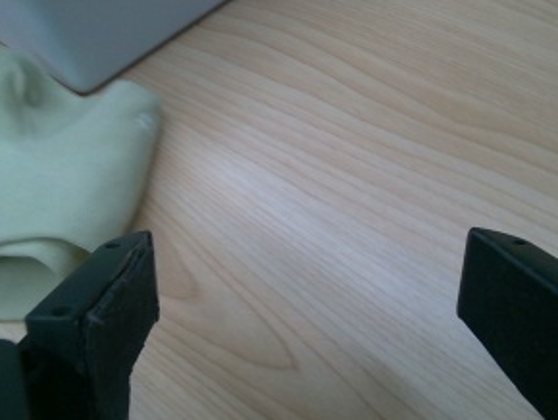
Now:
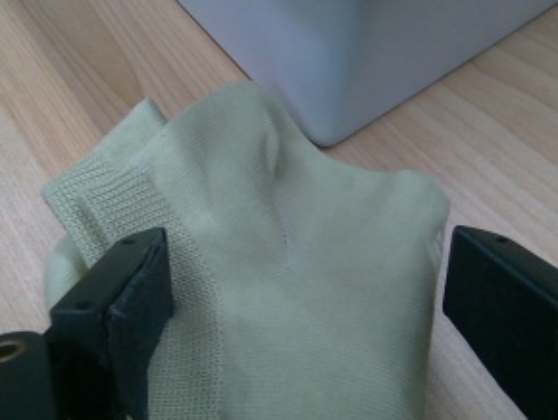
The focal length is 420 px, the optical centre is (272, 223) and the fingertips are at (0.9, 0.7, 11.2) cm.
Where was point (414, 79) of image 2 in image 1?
[140, 35]
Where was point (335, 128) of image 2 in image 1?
[85, 76]
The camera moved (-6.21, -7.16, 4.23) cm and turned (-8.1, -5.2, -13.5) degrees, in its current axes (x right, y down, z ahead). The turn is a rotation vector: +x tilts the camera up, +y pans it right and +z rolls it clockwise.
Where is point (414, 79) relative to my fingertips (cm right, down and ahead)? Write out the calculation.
Same point in image 1: (140, 35)
Lens distortion: small
Corrected for the turn = (140, 35) rotated by (8.1, 5.2, 13.5) degrees = (229, -60)
Parallax in x = 229 - 414 = -185 px
Pixels from centre = 229 - 272 = -43 px
Depth = (focal length × move right - pixels from centre × move ahead) / parallax = (420 × (-6.21) - (-43) × 4.23) / (-185) = (-2608.2 - (-181.89)) / (-185) = -2426.31 / (-185) = 13.1 cm
Right of the camera = (x - centre x) × depth / focal length = (414 - 272) × 13.1 / 420 = 4.4 cm
Down from the camera = (y - centre y) × depth / focal length = (79 - 223) × 13.1 / 420 = -4.5 cm
Offset = (right, down, depth) - fingertips = (4.4, -4.5, 13.1) - (0.9, 0.7, 11.2) = (3.5, -5.2, 1.9) cm
Between the fingers? no
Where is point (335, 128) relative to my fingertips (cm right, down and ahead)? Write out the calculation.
Same point in image 1: (85, 76)
Lens distortion: small
Corrected for the turn = (85, 76) rotated by (8.1, 5.2, 13.5) degrees = (165, -26)
Parallax in x = 165 - 335 = -170 px
Pixels from centre = 165 - 272 = -107 px
Depth = (focal length × move right - pixels from centre × move ahead) / parallax = (420 × (-6.21) - (-107) × 4.23) / (-170) = (-2608.2 - (-452.61)) / (-170) = -2155.59 / (-170) = 12.7 cm
Right of the camera = (x - centre x) × depth / focal length = (335 - 272) × 12.7 / 420 = 1.9 cm
Down from the camera = (y - centre y) × depth / focal length = (128 - 223) × 12.7 / 420 = -2.9 cm
Offset = (right, down, depth) - fingertips = (1.9, -2.9, 12.7) - (0.9, 0.7, 11.2) = (1.0, -3.6, 1.5) cm
Between the fingers? no
